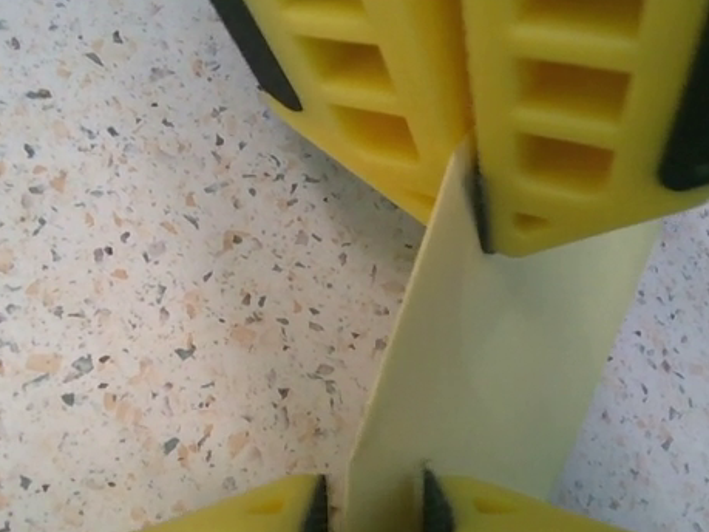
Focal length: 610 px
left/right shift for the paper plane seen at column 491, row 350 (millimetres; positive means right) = 22
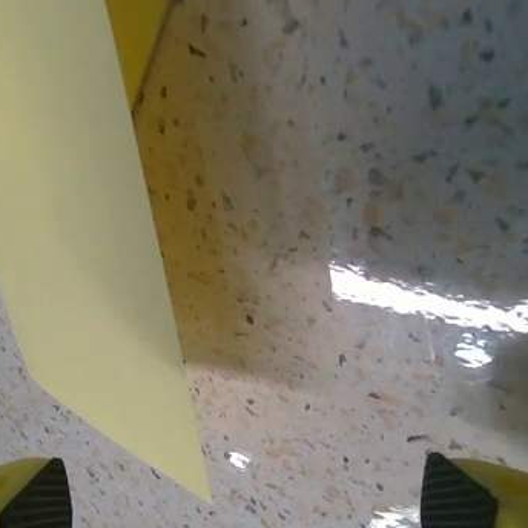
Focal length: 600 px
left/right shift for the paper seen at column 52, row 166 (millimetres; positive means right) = -39
